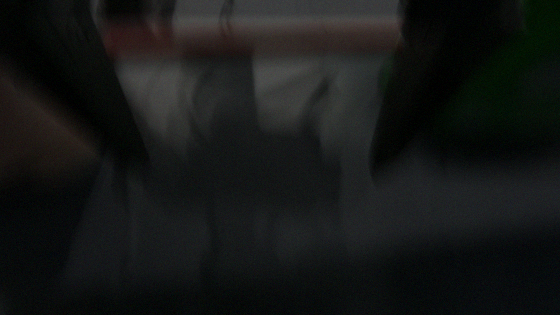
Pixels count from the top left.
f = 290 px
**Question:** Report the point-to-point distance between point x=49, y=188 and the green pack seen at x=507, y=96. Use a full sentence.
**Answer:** Going straight from point x=49, y=188 to the green pack seen at x=507, y=96 covers 252 mm.

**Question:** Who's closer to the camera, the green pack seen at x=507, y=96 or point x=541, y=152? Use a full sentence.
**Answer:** Checking the green pack seen at x=507, y=96 against point x=541, y=152, the one with less depth is the green pack seen at x=507, y=96.

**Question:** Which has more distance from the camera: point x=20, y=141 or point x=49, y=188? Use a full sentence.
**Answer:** Between point x=49, y=188 and point x=20, y=141, the one lying at greater depth is point x=49, y=188.

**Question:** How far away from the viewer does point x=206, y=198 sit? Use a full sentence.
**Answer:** The estimated depth of point x=206, y=198 from the camera is 173 mm.

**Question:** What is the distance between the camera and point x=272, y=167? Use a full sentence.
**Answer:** The range from the camera to point x=272, y=167 is 179 mm.

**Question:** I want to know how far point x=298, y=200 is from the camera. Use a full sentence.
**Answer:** The camera sees point x=298, y=200 at a depth of 178 mm.

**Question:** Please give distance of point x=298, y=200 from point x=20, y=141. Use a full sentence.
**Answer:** The straight-line distance between point x=298, y=200 and point x=20, y=141 is 134 mm.

